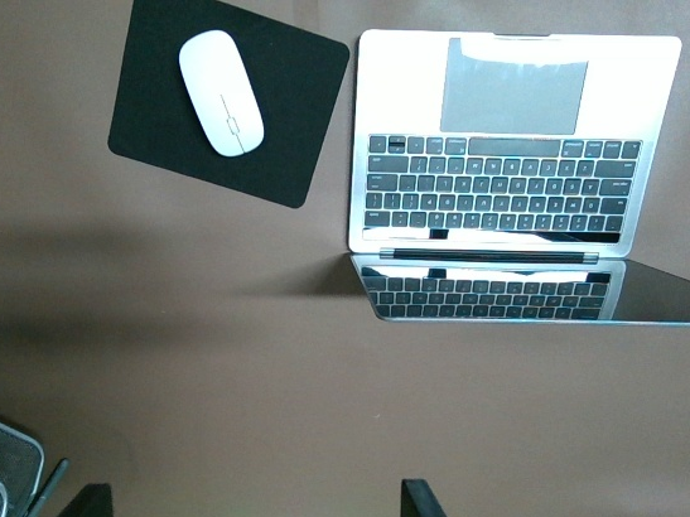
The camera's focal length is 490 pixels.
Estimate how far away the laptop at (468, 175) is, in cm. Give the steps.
Actual span: about 30.1 cm
Edges: (352, 175), (647, 175)
Span in pixels = 647 - 352 = 295 px
Distance = focal length * actual span / span in pixels = 490 * 30.1 / 295 = 50.0 cm
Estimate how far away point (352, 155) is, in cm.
49.1
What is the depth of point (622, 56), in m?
0.46
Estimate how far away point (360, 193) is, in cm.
49.9
